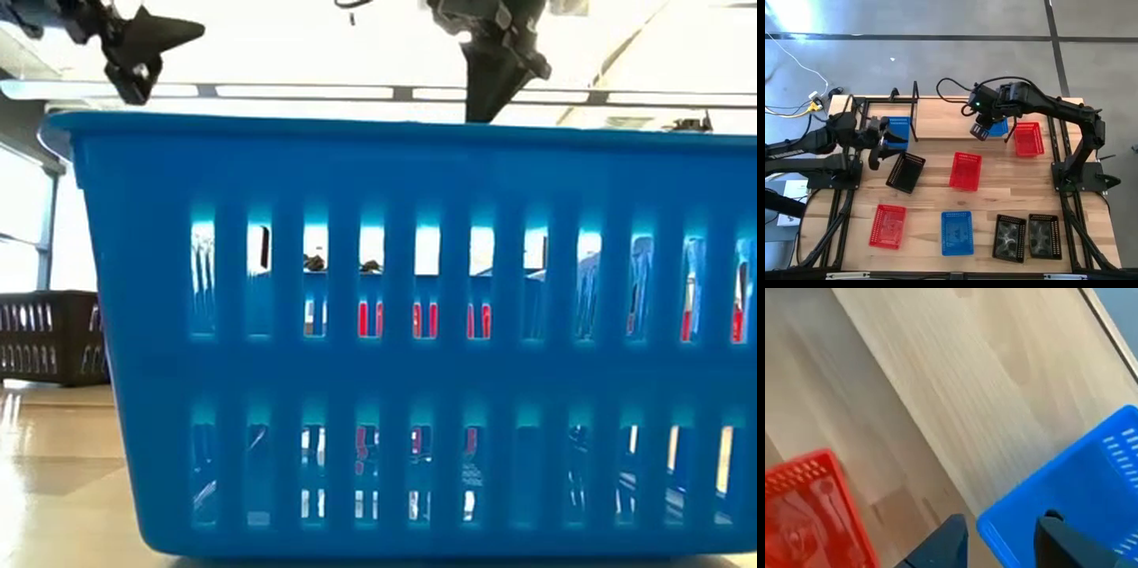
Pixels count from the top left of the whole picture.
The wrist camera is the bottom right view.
to reach the light wood shelf plank seen at (x=973, y=340) the gripper should move how much each direction in its frame
Give it in m.
left 0.01, up 0.05, forward 0.25
Please estimate how far the blue basket seen at (x=1095, y=505) lies ahead of the gripper tips along its pointing axis. Give it in m. Just the number.
0.20
I need to line up with the blue basket seen at (x=1095, y=505). How far sideways? Give it in m.
right 0.11
